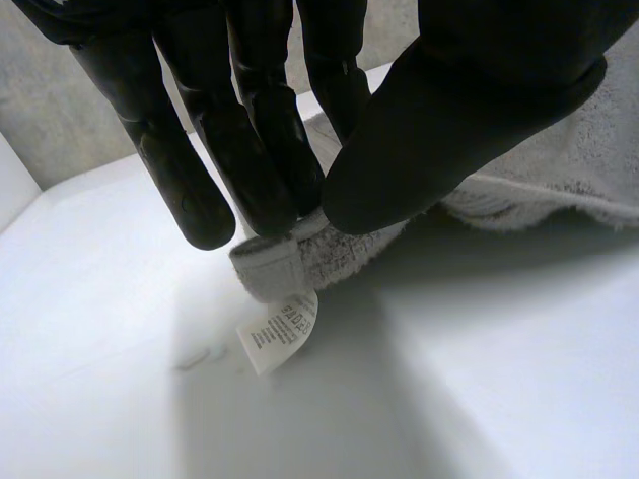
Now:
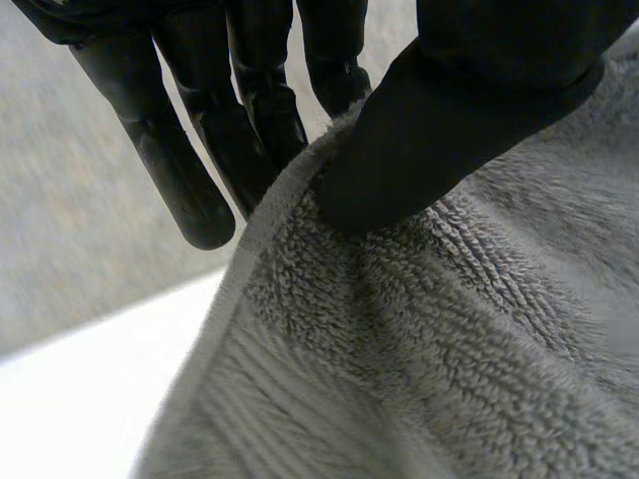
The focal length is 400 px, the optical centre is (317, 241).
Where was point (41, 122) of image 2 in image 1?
out of view
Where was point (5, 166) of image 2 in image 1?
out of view
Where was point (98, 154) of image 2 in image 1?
out of view
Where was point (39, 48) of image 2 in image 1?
out of view
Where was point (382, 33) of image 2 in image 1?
out of view
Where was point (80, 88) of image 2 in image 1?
out of view
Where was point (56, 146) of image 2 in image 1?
out of view
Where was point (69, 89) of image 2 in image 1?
out of view
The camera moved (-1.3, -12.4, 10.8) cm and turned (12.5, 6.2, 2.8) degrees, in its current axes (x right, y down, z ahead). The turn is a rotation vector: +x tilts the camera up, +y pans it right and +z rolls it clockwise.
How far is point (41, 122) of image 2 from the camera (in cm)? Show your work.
In image 1: out of view, so can't triangulate
Estimated depth ≈ 48.4 cm
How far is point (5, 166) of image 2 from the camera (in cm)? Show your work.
In image 1: out of view, so can't triangulate
Estimated depth ≈ 48.1 cm
